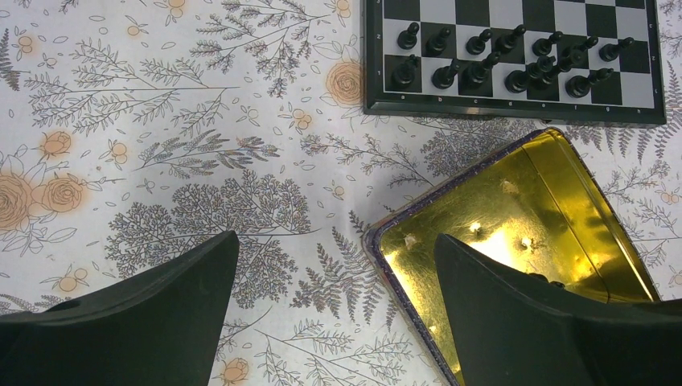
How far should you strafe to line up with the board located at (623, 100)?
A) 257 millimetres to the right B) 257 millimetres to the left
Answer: A
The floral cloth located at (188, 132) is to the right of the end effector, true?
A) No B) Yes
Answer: A
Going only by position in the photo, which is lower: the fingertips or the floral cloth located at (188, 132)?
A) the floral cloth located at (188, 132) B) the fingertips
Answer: B
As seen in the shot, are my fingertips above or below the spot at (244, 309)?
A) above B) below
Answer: A
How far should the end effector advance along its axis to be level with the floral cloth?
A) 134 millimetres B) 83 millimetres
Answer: A
